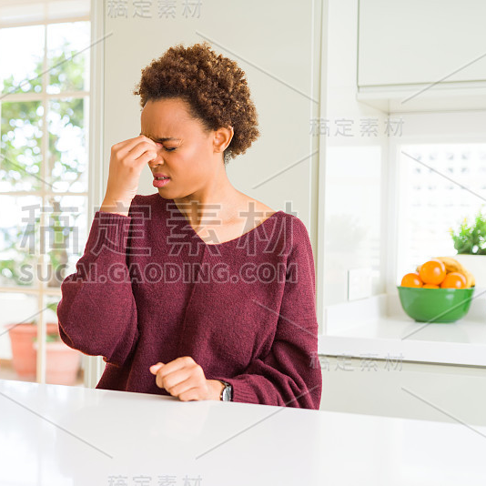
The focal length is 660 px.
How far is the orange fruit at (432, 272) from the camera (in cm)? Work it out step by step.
Edges: (418, 272), (446, 272)
True span ~ 8.3 cm
Span in pixels = 446 - 418 = 28 px
Depth = focal length * true span / span in pixels = 660 * 8.3 / 28 = 195.6 cm
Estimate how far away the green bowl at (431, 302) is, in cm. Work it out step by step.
Edges: (400, 303), (470, 305)
True span ~ 20.9 cm
Span in pixels = sqrt((470 - 400)**2 + (305 - 303)**2) = 70 px
Depth = focal length * true span / span in pixels = 660 * 20.9 / 70 = 197.1 cm
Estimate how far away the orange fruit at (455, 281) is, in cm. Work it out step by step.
Edges: (440, 284), (467, 285)
True span ~ 7.9 cm
Span in pixels = sqrt((467 - 440)**2 + (285 - 284)**2) = 27 px
Depth = focal length * true span / span in pixels = 660 * 7.9 / 27 = 193.1 cm
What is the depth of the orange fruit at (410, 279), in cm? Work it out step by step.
Edges: (400, 283), (422, 283)
True span ~ 6.5 cm
Span in pixels = 422 - 400 = 22 px
Depth = focal length * true span / span in pixels = 660 * 6.5 / 22 = 195.0 cm
